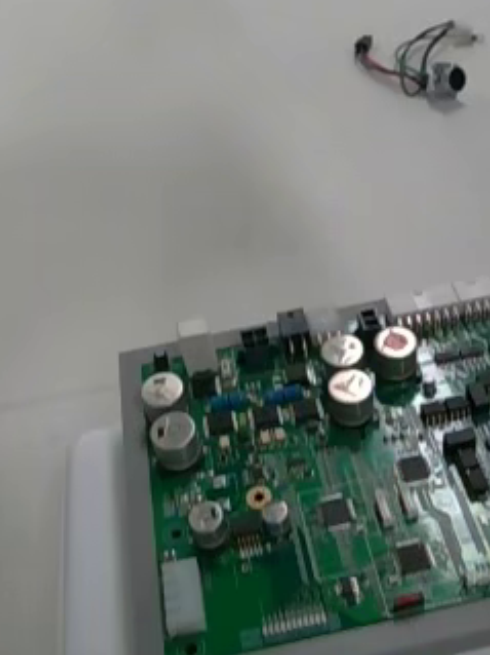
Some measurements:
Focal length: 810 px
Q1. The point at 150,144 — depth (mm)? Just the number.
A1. 793

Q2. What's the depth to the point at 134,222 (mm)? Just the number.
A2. 702

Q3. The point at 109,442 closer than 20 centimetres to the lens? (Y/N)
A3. N

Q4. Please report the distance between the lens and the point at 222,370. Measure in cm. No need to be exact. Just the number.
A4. 35

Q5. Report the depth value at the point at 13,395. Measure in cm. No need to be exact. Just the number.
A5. 57

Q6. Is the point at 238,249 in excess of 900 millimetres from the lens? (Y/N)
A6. N

